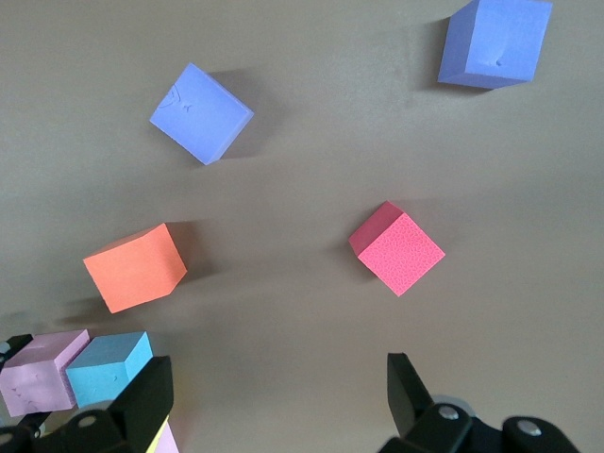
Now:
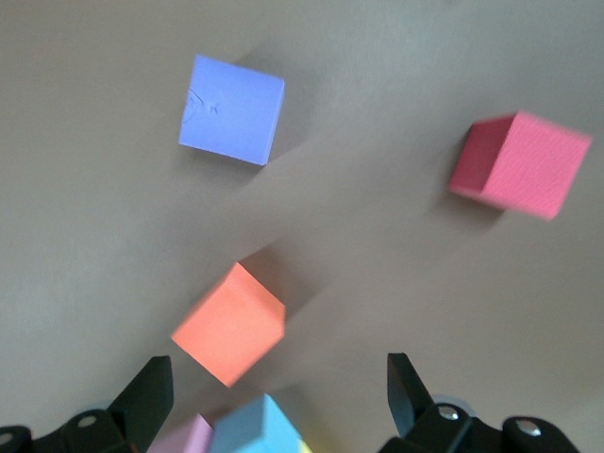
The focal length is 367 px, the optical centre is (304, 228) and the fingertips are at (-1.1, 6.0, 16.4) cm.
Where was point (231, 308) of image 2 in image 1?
[138, 257]
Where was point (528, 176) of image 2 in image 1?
[392, 260]
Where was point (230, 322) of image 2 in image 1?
[133, 267]
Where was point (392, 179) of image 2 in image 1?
[310, 214]
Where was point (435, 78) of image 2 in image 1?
[373, 155]
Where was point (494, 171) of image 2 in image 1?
[370, 246]
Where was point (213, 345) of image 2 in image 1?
[113, 279]
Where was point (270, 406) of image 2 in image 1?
[143, 341]
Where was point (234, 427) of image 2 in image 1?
[106, 345]
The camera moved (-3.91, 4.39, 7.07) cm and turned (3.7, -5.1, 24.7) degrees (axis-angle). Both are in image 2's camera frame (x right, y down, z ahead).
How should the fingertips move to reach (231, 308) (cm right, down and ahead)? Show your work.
Same point in image 1: (138, 257)
Lens distortion: small
Without the rotation = (138, 257) rotated by (-3.7, 5.1, -24.7) degrees = (204, 338)
Disparity in y = 338 - 308 = 30 px
Pixels from centre = 338 - 228 = 110 px
Depth = (focal length * move down - pixels from centre * move ahead) / disparity = (367 * 4.39 - 110 * 7.07) / 30 = (1611.13 - 777.7) / 30 = 833.43 / 30 = 27.8 cm
Right of the camera = (x - centre x) * depth / focal length = (231 - 304) * 27.8 / 367 = -5.5 cm
Down from the camera = (y - centre y) * depth / focal length = (308 - 228) * 27.8 / 367 = 6.1 cm
Offset = (right, down, depth) - fingertips = (-5.5, 6.1, 27.8) - (-1.1, 6.0, 16.4) = (-4.4, 0.1, 11.4) cm
Would closing now pinch that exact spot? no
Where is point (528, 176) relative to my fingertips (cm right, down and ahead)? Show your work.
Same point in image 1: (392, 260)
Lens distortion: small
Without the rotation = (392, 260) rotated by (-3.7, 5.1, -24.7) degrees = (438, 236)
Disparity in x = 438 - 528 = -90 px
Pixels from centre = 438 - 304 = 134 px
Depth = (focal length * move right - pixels from centre * move ahead) / disparity = (367 * (-3.91) - 134 * 7.07) / (-90) = (-1434.97 - 947.38) / (-90) = -2382.35 / (-90) = 26.5 cm
Right of the camera ≈ 16.5 cm
Down from the camera ≈ -3.8 cm
Offset = (right, down, depth) - fingertips = (16.5, -3.8, 26.5) - (-1.1, 6.0, 16.4) = (17.6, -9.8, 10.1) cm
Would closing now pinch that exact spot? no
